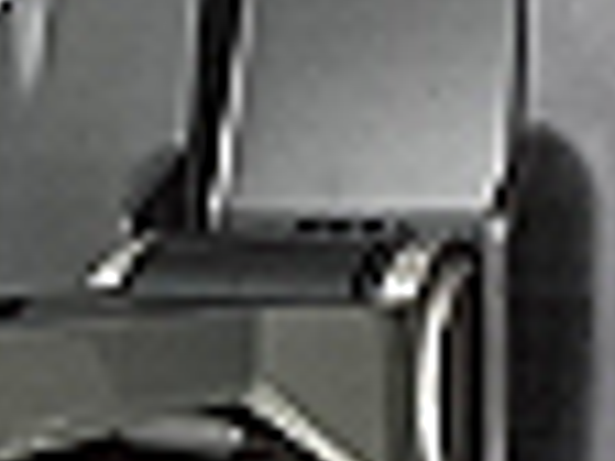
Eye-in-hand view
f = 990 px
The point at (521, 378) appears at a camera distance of 44.1 centimetres.
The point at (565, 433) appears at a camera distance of 43.1 centimetres.
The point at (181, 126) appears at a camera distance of 57.4 centimetres.
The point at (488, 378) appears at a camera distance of 42.4 centimetres.
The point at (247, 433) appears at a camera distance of 38.1 centimetres.
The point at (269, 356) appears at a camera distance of 33.3 centimetres.
